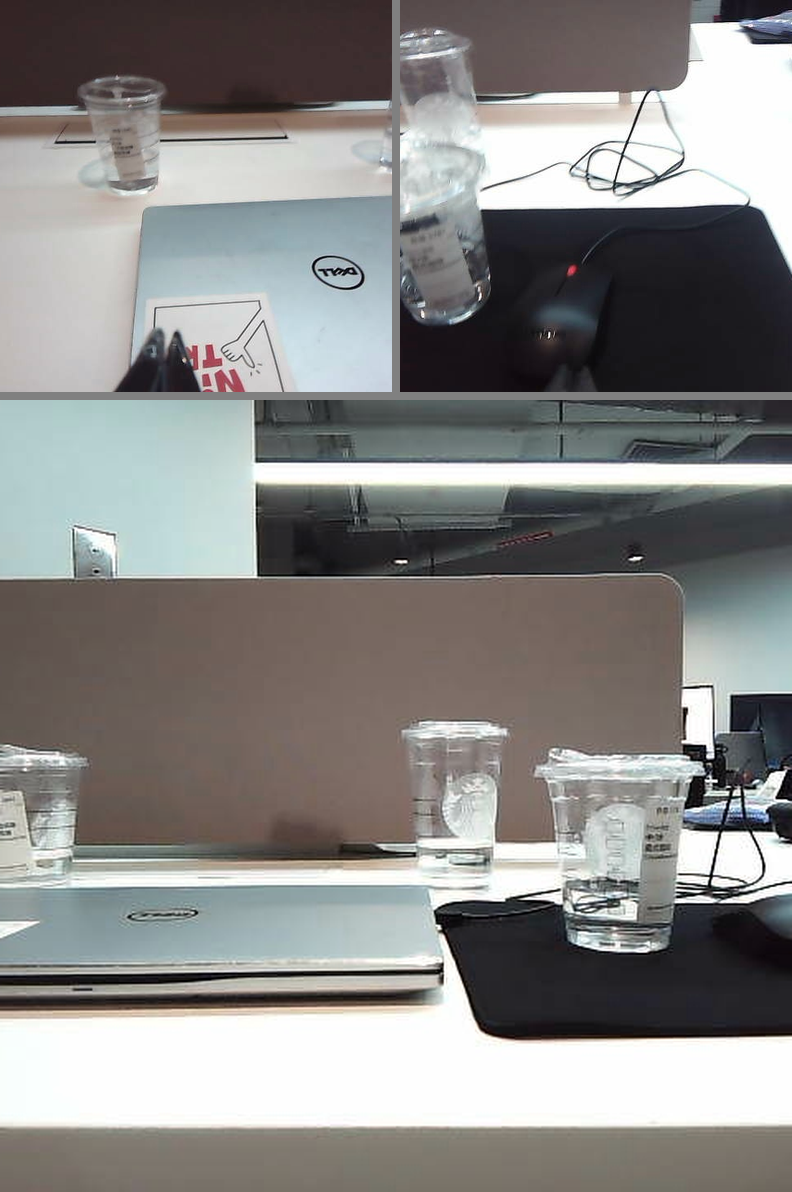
Euclidean distance to the black mouse at (558, 319) from fingertips (metres) = 0.170
